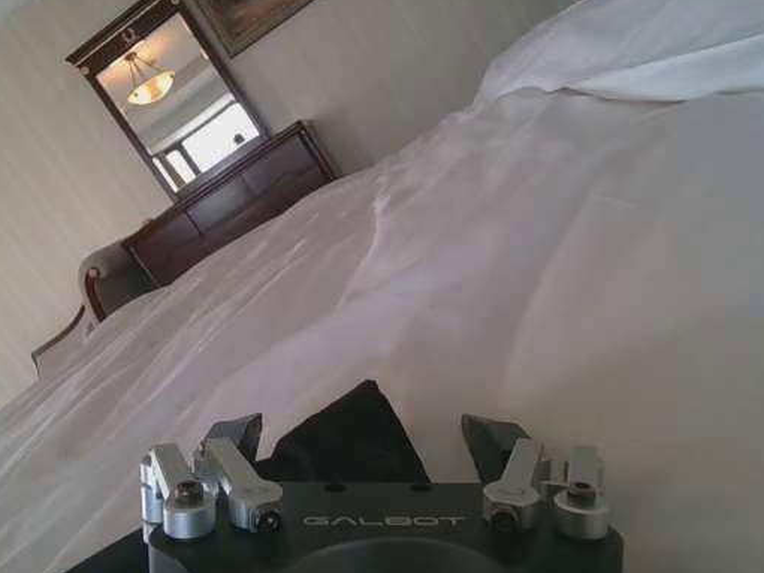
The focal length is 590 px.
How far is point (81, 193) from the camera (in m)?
3.394
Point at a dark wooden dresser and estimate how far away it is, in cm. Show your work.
Location: (287, 166)
Endpoints: (136, 261), (319, 146)
Apparent size = sqrt((319 - 136)^2 + (261 - 146)^2) = 216 px
Physical size ≈ 111.8 cm
Depth = focal length * physical size / apparent size = 590 * 111.8 / 216 = 305.4 cm
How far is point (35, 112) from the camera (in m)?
3.271
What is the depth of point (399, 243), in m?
0.456
